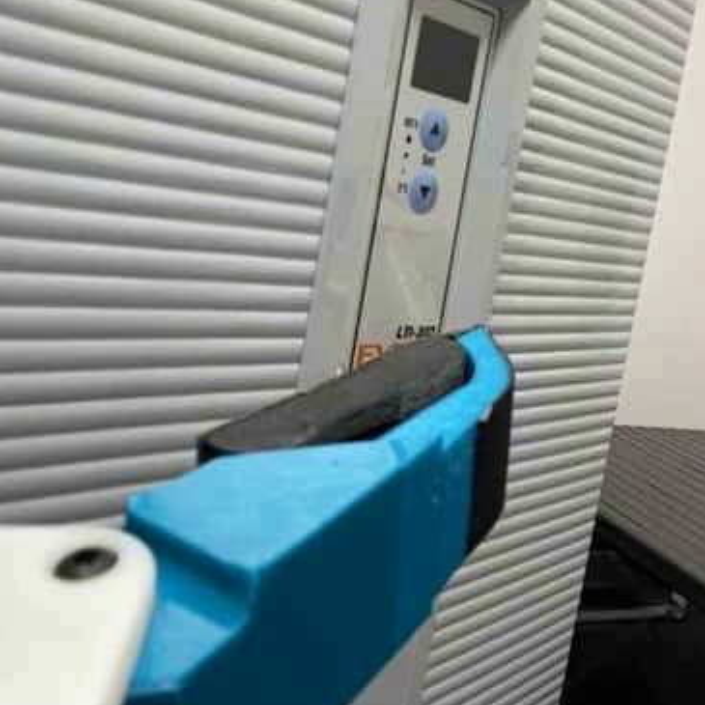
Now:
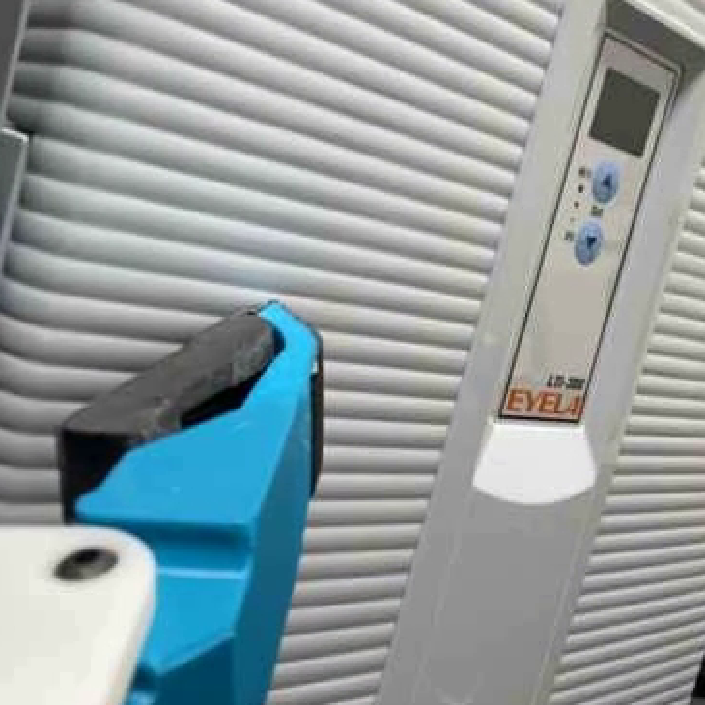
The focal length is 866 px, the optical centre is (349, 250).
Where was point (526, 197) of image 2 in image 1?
[351, 153]
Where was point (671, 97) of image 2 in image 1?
[491, 41]
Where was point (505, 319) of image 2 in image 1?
[343, 277]
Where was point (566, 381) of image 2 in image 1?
[416, 331]
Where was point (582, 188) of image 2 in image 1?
[410, 138]
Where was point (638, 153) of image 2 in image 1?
[464, 99]
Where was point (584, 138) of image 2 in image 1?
[406, 88]
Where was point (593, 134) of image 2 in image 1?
[415, 83]
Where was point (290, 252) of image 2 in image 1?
[98, 232]
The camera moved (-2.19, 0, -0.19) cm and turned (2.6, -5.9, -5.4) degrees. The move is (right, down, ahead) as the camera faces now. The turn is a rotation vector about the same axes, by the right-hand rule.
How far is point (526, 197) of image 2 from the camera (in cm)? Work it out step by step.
Same point in image 1: (351, 153)
Lens distortion: small
With the camera's turn undone = (351, 153) rotated by (-2.6, 5.9, 5.4) degrees = (448, 197)
Disparity in x = 448 - 526 = -78 px
Pixels from centre = 448 - 349 = 99 px
Depth = (focal length * move right - pixels from centre * move ahead) / disparity = (866 * (-2.19) - 99 * (-0.19)) / (-78) = (-1896.54 - (-18.81)) / (-78) = -1877.73 / (-78) = 24.1 cm
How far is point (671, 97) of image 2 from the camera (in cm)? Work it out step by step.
Same point in image 1: (491, 41)
Lens distortion: small
With the camera's turn undone = (491, 41) rotated by (-2.6, 5.9, 5.4) degrees = (600, 96)
Disparity in x = 600 - 671 = -71 px
Pixels from centre = 600 - 349 = 251 px
Depth = (focal length * move right - pixels from centre * move ahead) / disparity = (866 * (-2.19) - 251 * (-0.19)) / (-71) = (-1896.54 - (-47.69)) / (-71) = -1848.85 / (-71) = 26.0 cm
